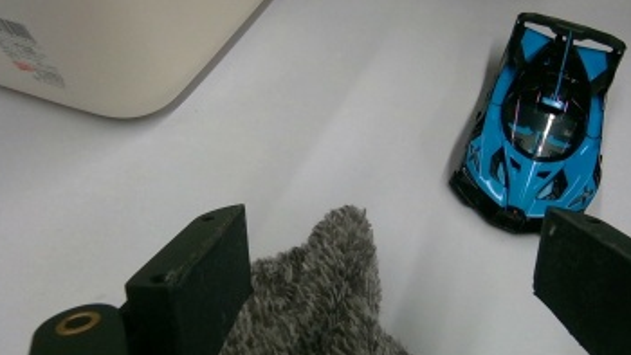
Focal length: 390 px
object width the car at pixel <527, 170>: 6.6 centimeters
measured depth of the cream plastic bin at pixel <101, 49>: 17.3 centimeters
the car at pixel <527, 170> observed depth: 19.4 centimeters
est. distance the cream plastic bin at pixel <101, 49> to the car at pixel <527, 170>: 20.6 centimeters
